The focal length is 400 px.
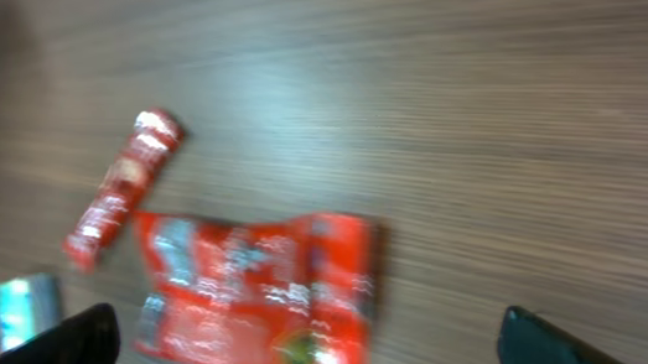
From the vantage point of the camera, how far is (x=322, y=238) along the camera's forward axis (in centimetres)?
21.8

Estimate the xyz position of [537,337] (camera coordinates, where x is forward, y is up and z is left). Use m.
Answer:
(0.081, -0.031, -0.042)

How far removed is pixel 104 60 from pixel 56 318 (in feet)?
0.783

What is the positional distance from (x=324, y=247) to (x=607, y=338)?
0.432 ft

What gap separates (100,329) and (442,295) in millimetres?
164

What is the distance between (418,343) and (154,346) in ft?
0.562

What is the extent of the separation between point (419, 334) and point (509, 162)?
0.098m

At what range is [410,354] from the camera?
0.699 feet

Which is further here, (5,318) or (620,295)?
(5,318)

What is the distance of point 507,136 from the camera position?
0.630 feet

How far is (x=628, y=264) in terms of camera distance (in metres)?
0.172

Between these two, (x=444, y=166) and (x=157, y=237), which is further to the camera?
(x=157, y=237)

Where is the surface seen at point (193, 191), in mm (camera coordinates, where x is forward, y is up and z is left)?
(282, -7, 93)

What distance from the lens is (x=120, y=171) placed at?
299 mm

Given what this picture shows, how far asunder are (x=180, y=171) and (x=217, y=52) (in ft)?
0.291

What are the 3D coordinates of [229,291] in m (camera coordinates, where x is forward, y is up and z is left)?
(0.225, -0.062, 0.053)

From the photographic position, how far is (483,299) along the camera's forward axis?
0.197 m

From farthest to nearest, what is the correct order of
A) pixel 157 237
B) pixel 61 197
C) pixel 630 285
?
1. pixel 61 197
2. pixel 157 237
3. pixel 630 285

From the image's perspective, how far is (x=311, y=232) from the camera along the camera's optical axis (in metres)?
0.219

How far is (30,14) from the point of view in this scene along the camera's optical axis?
382 mm

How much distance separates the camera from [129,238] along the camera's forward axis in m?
0.313

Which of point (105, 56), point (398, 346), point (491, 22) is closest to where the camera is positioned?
point (491, 22)

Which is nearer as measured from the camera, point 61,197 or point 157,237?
point 157,237
